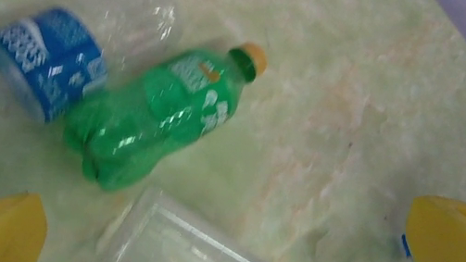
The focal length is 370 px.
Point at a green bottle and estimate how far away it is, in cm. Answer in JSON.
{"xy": [124, 128], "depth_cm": 21.2}
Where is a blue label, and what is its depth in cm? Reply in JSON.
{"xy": [46, 54], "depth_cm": 20.3}
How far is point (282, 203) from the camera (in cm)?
29.3
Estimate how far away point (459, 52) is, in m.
0.53
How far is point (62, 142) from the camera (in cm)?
24.6
